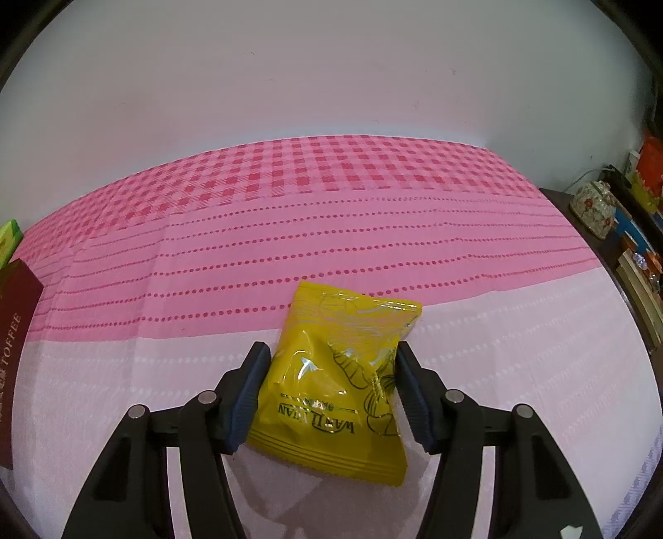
The picture puts the point at (459, 104) at a depth of 0.31 meters.
Comparing how far the point at (173, 128) and the point at (170, 227) are from the camera, the nearer is the point at (170, 227).
Judging by eye, the point at (287, 164) is 0.27 meters from the camera.
Judging by eye, the point at (148, 135) is 0.26 meters from the camera.
